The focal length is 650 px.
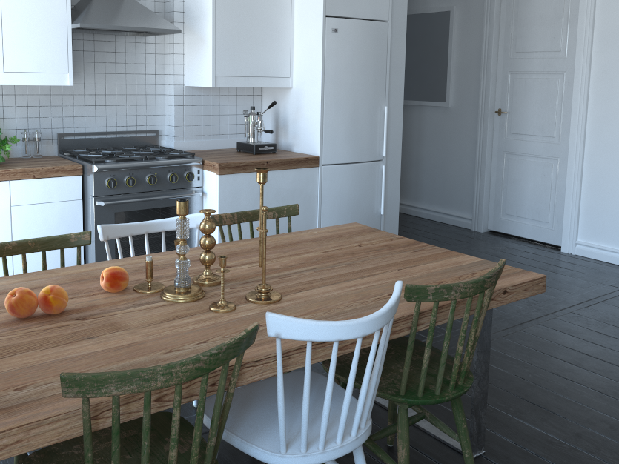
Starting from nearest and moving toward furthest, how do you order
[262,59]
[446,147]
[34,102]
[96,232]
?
[96,232] < [34,102] < [262,59] < [446,147]

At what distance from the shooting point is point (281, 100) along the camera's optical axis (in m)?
4.65

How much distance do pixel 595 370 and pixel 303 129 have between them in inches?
90.9

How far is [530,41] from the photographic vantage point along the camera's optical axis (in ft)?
18.3

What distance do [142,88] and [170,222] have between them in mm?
2045

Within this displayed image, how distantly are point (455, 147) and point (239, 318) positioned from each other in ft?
15.8

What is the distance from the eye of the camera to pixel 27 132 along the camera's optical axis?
12.9ft

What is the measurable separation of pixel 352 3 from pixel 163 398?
345 cm

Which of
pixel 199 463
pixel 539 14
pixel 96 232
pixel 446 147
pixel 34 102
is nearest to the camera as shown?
pixel 199 463

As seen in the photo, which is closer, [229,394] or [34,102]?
[229,394]

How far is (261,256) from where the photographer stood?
2.05 metres

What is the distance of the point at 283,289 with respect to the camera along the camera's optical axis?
2.16 metres

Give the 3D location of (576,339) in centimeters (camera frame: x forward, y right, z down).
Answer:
(371, 146, 59)

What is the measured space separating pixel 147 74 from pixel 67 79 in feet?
2.51

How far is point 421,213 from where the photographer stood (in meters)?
6.75

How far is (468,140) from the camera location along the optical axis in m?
6.18

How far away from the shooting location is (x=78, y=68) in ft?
13.4

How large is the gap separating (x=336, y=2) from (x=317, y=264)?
2405 millimetres

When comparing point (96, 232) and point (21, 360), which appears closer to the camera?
point (21, 360)

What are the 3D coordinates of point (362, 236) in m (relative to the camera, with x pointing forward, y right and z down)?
(2.90, 0.23, 0.02)

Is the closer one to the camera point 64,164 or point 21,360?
point 21,360

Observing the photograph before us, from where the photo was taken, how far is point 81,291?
2085 millimetres

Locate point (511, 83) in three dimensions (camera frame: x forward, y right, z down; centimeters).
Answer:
(578, 181, -133)
